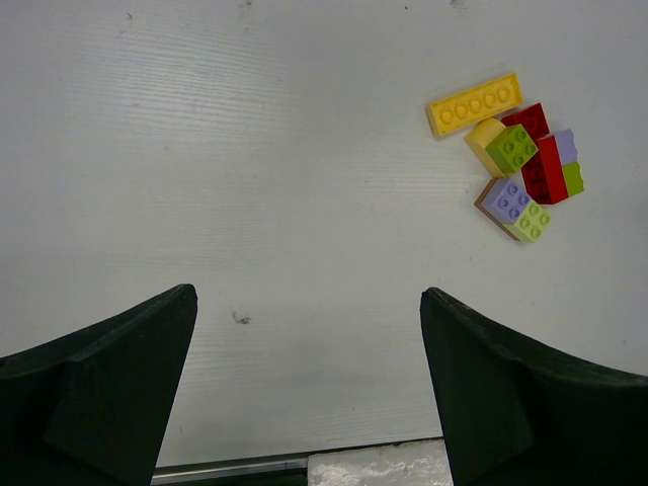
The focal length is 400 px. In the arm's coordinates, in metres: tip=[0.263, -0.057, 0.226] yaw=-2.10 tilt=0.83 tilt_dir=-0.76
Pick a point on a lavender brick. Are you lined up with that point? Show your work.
Lavender brick: pixel (507, 199)
Spot straight below the gripper: (257, 248)
Gap right in the picture ~ 0.224 m
Gap up in the picture ~ 0.044 m
Picture right, in the arm's axes = (cos(yaw), sin(yaw)) = (cos(-2.10), sin(-2.10)) = (-0.505, -0.863)
Picture up, in the arm's axes = (-sin(yaw), cos(yaw)) = (0.863, -0.505)
Move = gap right * picture right + gap up * picture up = 0.224 * (-0.505, -0.863) + 0.044 * (0.863, -0.505) = (-0.075, -0.216) m
Goal = tip + move = (0.263, -0.057) + (-0.075, -0.216) = (0.188, -0.273) m
Distance to move = sqrt((-0.075)**2 + (-0.216)**2) = 0.229 m
Lined up (within 0.02 m)? 0.229 >= 0.02, so no
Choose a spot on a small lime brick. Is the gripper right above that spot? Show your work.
Small lime brick: pixel (511, 149)
Spot straight below the gripper: (257, 248)
Gap right in the picture ~ 0.221 m
Gap up in the picture ~ 0.090 m
Picture right, in the arm's axes = (cos(yaw), sin(yaw)) = (cos(-2.10), sin(-2.10)) = (-0.505, -0.863)
Picture up, in the arm's axes = (-sin(yaw), cos(yaw)) = (0.863, -0.505)
Move = gap right * picture right + gap up * picture up = 0.221 * (-0.505, -0.863) + 0.090 * (0.863, -0.505) = (-0.034, -0.236) m
Goal = tip + move = (0.263, -0.057) + (-0.034, -0.236) = (0.229, -0.293) m
Distance to move = sqrt((-0.034)**2 + (-0.236)**2) = 0.238 m
Lined up (within 0.02 m)? 0.238 >= 0.02, so no
